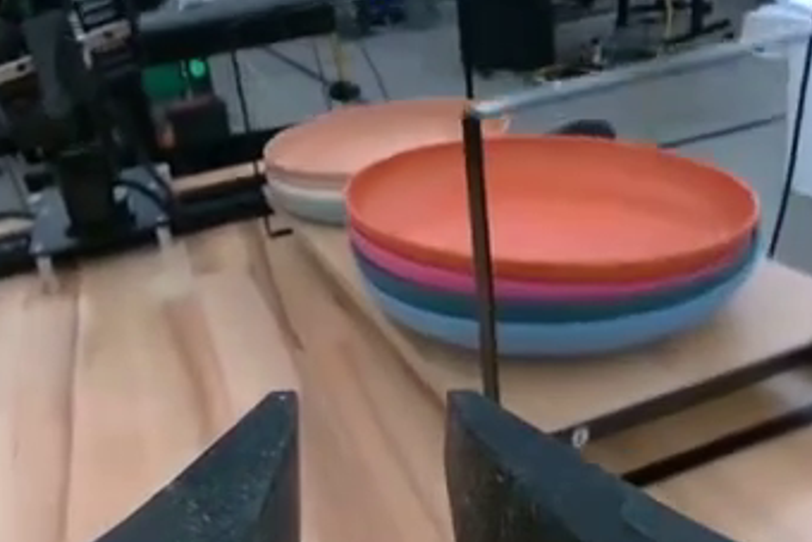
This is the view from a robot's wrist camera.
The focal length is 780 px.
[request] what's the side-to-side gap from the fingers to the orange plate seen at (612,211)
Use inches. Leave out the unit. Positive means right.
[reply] +6.1
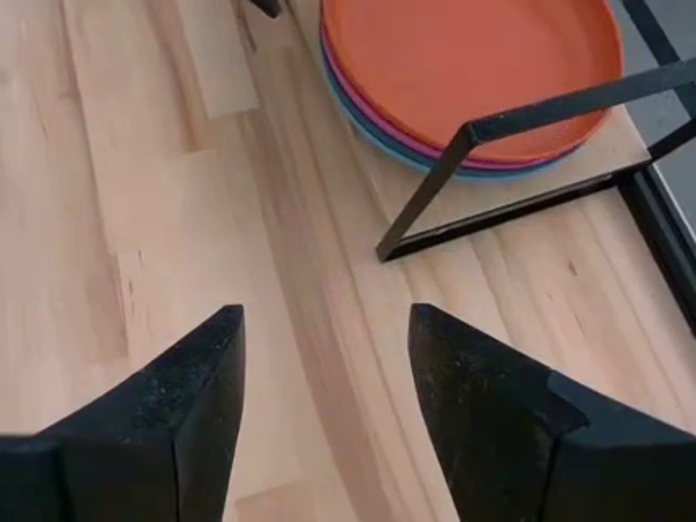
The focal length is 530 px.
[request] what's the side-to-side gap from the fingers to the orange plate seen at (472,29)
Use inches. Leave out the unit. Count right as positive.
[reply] +4.6
